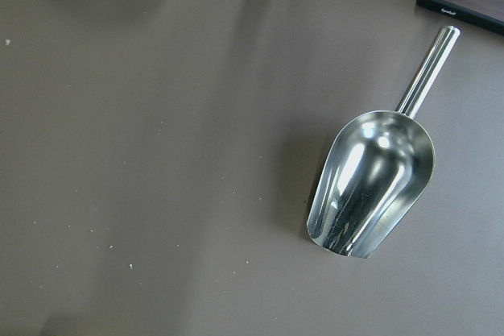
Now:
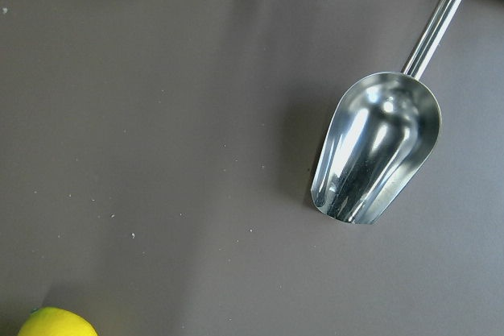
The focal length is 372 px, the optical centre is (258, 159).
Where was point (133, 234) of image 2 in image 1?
[131, 265]
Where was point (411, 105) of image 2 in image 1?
[405, 141]
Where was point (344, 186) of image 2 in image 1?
[339, 219]
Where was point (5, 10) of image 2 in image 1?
[7, 41]
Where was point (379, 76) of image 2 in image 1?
[375, 113]
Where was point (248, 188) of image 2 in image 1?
[245, 219]
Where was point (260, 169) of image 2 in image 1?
[257, 201]
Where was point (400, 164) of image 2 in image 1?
[395, 199]
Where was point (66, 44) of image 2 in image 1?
[67, 76]
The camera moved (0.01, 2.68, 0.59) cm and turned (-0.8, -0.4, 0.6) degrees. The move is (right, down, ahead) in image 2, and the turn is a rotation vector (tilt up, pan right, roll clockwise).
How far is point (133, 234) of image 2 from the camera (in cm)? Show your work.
In image 1: (131, 265)
Lens distortion: small
Corrected for the turn = (131, 265) rotated by (0.8, 0.4, -0.6) degrees = (135, 260)
Shift in y = 260 - 234 = 26 px
Pixels from centre = 260 - 159 = 101 px
Depth = (focal length * move down - pixels from centre * move ahead) / shift = (372 * 2.68 - 101 * 0.59) / 26 = (996.96 - 59.59) / 26 = 937.37 / 26 = 36.1 cm
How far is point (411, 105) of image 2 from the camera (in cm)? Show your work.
In image 1: (405, 141)
Lens distortion: small
Corrected for the turn = (405, 141) rotated by (0.8, 0.4, -0.6) degrees = (408, 134)
Shift in y = 134 - 105 = 29 px
Pixels from centre = 134 - 159 = -25 px
Depth = (focal length * move down - pixels from centre * move ahead) / shift = (372 * 2.68 - (-25) * 0.59) / 29 = (996.96 - (-14.75)) / 29 = 1011.71 / 29 = 34.9 cm
